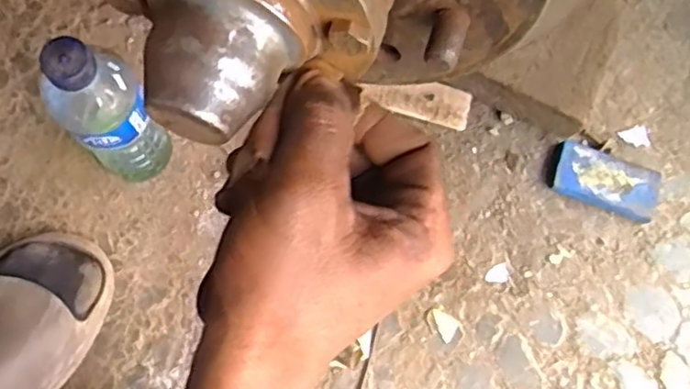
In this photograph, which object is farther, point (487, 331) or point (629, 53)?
point (629, 53)

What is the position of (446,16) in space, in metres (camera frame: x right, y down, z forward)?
(0.041, -0.072, 0.268)

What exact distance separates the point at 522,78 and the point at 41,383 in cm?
51.7

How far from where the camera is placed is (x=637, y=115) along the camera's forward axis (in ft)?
2.33

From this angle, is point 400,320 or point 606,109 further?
point 606,109

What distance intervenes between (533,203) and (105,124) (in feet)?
1.40

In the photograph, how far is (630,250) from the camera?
66.9 centimetres

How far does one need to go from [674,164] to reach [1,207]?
68.3cm

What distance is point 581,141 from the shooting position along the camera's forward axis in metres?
0.69

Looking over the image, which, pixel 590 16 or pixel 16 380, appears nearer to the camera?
pixel 16 380

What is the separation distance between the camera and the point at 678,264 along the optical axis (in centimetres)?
66.6

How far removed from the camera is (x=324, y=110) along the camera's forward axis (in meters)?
0.24

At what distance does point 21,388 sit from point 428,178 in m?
0.45

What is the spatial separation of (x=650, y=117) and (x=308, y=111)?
58.5 centimetres

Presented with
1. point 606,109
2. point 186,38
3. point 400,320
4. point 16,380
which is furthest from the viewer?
point 606,109

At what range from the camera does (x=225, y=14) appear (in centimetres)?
22.5

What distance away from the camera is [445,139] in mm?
691

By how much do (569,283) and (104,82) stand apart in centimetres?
47.3

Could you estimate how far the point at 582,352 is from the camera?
25.25 inches

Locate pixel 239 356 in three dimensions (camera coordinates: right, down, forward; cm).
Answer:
(-3.6, 5.6, 22.6)

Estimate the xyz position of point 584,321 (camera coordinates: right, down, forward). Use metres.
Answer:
(0.238, 0.126, 0.650)

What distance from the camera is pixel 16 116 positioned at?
64.9cm

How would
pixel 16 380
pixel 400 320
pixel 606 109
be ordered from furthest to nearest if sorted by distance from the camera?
pixel 606 109 → pixel 400 320 → pixel 16 380
